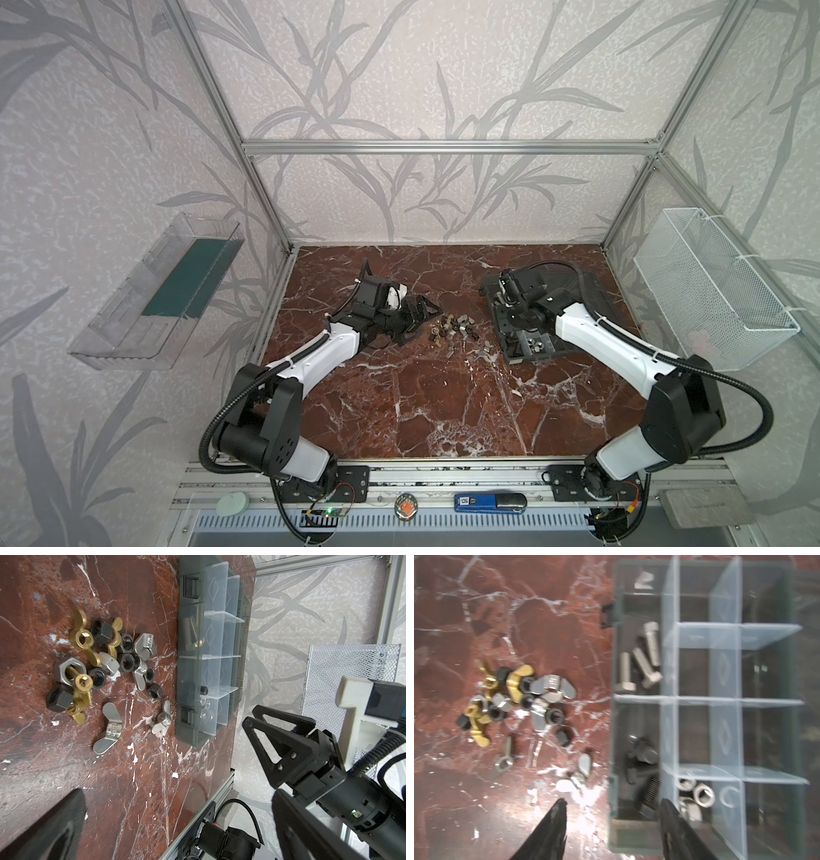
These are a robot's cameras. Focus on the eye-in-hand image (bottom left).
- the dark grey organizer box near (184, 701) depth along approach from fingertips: 22 cm
